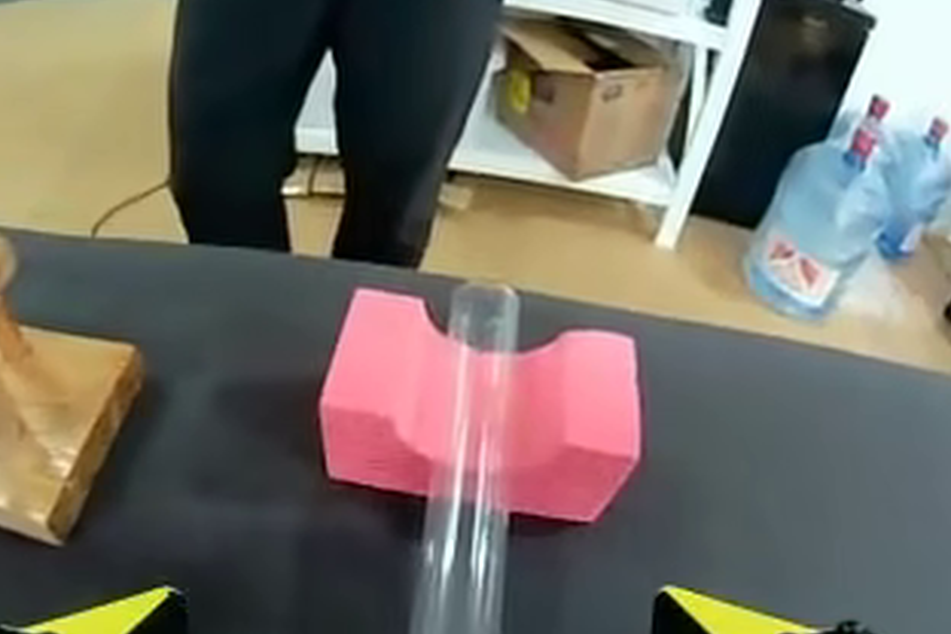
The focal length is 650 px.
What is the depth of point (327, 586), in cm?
16.2
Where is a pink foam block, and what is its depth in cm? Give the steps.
Location: (394, 409)
Endpoints: (326, 381), (641, 437)
Size in the image = √((641 - 326)² + (437 - 381)²) = 320 px
Real size ≈ 8.1 cm
Depth = focal length × real size / size in the image = 650 × 8.1 / 320 = 16.5 cm
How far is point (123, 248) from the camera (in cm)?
24.2
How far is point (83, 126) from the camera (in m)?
1.70
